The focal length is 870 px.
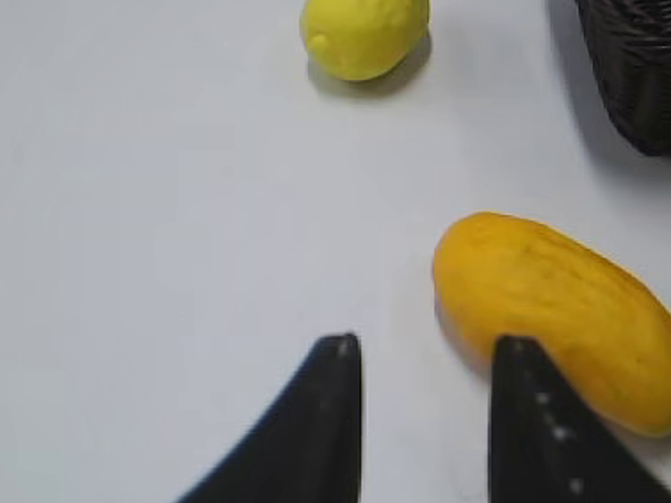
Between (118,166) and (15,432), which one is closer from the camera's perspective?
(15,432)

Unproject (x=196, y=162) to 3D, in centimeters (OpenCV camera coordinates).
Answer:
(-6.5, -4.2, 41.4)

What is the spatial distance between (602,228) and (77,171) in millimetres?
240

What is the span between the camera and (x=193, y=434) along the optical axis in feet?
1.111

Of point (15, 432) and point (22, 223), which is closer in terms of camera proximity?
point (15, 432)

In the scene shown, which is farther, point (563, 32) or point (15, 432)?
point (563, 32)

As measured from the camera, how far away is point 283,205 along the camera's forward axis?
1.298ft

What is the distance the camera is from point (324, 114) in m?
0.427

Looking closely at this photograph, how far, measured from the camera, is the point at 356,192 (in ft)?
1.304

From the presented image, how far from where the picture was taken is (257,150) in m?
0.416

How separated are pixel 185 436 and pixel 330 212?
11.3 centimetres

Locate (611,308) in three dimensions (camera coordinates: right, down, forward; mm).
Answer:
(96, 20, 302)

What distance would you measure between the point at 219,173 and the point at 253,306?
0.244ft

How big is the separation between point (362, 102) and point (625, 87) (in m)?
0.131

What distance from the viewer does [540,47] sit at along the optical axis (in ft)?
1.469

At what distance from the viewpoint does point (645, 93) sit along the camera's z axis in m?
0.355

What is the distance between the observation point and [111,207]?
1.314ft

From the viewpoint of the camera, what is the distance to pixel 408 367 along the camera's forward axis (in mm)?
347

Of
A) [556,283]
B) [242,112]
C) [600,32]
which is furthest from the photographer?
[242,112]

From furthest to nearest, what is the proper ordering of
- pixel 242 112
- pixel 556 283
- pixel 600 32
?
pixel 242 112
pixel 600 32
pixel 556 283

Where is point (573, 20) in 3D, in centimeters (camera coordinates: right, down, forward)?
(12.9, -12.5, 45.8)

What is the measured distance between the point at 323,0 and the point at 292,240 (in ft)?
0.380
